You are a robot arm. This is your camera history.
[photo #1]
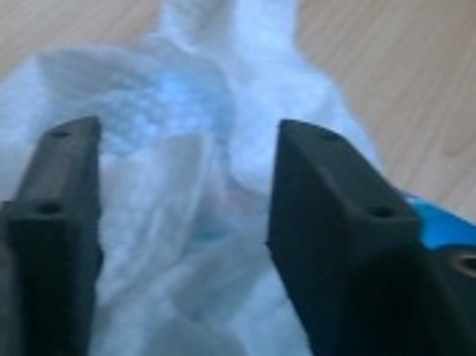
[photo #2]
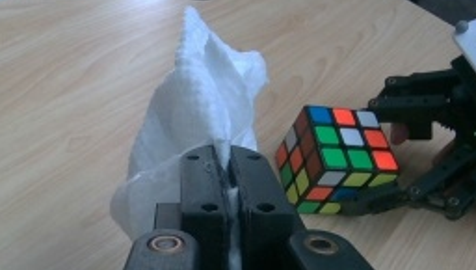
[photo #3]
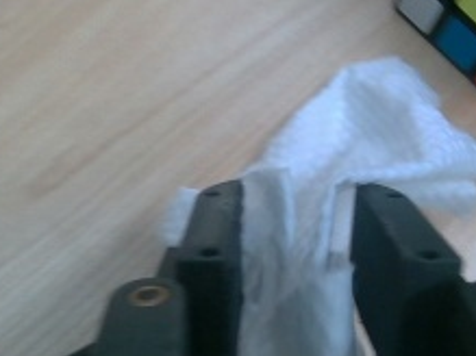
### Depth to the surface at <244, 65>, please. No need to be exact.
~0.16 meters.

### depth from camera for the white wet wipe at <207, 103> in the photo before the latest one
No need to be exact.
~0.11 meters.

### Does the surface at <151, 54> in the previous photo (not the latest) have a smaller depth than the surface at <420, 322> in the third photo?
Nope.

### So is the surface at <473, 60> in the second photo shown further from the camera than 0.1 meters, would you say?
Yep.

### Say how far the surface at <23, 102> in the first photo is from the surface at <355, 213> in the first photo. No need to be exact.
~0.13 meters.

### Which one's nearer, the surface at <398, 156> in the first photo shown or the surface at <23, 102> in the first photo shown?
The surface at <23, 102> in the first photo shown.

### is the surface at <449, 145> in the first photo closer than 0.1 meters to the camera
Nope.

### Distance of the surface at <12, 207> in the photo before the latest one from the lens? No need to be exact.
~0.24 meters.

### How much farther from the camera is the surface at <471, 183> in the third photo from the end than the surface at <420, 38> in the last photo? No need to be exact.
0.08 meters.

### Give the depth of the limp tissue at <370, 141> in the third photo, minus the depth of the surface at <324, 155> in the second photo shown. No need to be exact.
-0.14 meters.

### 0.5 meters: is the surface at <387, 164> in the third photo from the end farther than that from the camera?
Nope.

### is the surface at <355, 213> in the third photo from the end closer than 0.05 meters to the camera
Nope.

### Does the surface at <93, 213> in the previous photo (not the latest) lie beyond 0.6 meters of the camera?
Nope.

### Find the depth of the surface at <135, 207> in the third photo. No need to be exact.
~0.14 meters.

